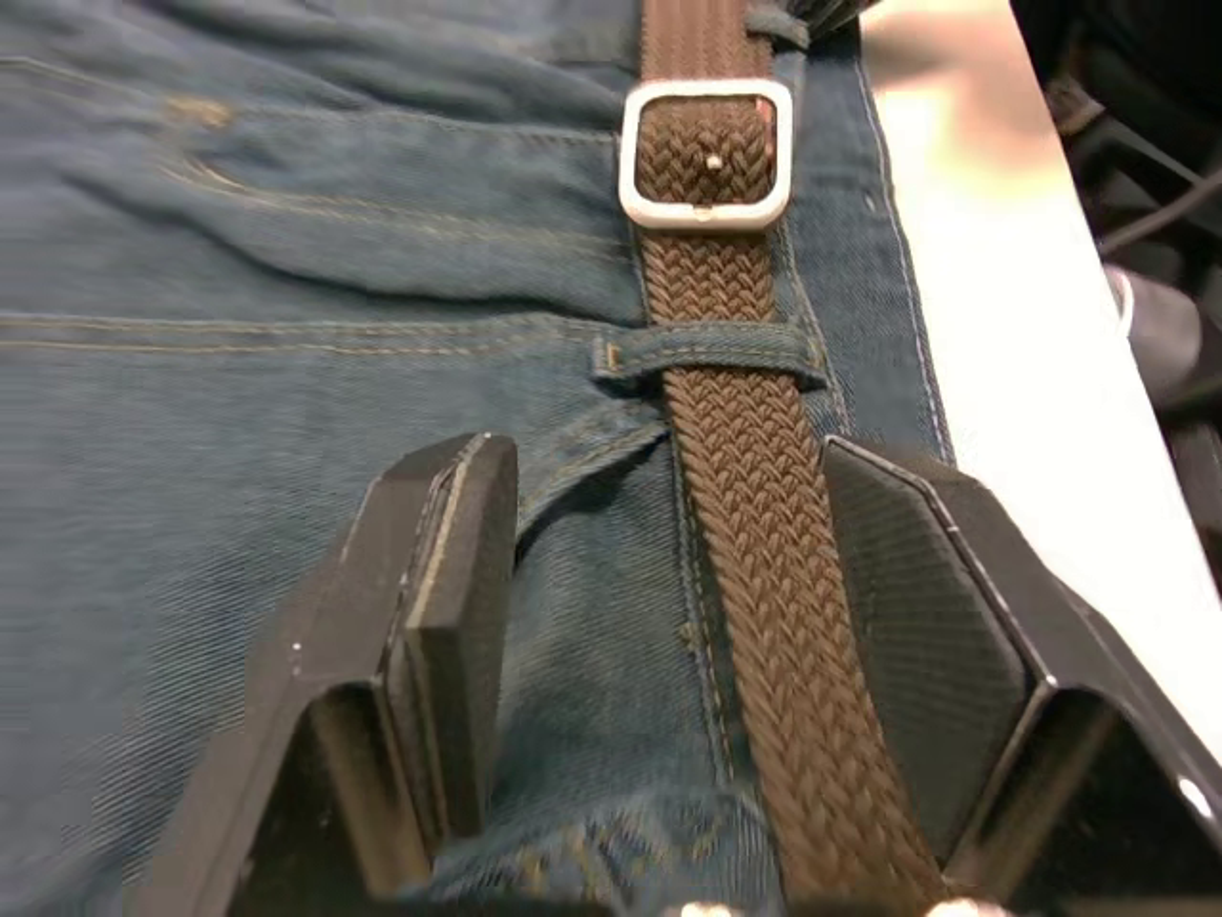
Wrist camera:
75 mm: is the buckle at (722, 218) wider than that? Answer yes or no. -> No
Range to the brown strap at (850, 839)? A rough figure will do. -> ~10 cm
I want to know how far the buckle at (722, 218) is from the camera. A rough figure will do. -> ~18 cm
